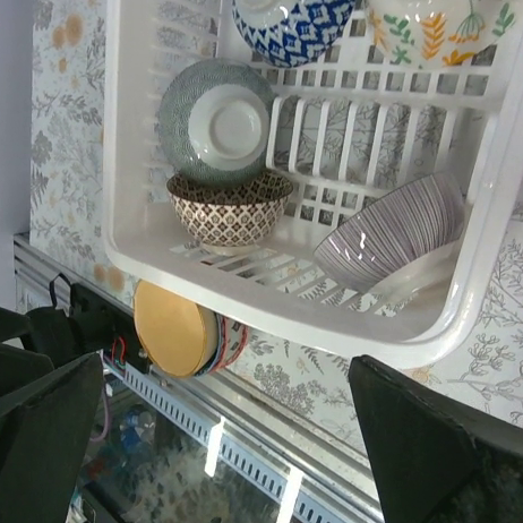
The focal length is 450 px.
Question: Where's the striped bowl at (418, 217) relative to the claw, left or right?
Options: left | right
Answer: right

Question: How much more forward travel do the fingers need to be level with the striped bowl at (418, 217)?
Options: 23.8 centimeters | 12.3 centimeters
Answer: 12.3 centimeters

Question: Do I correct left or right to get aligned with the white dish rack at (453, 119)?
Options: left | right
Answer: right

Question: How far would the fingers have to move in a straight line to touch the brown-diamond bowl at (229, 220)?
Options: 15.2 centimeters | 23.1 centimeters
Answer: 23.1 centimeters

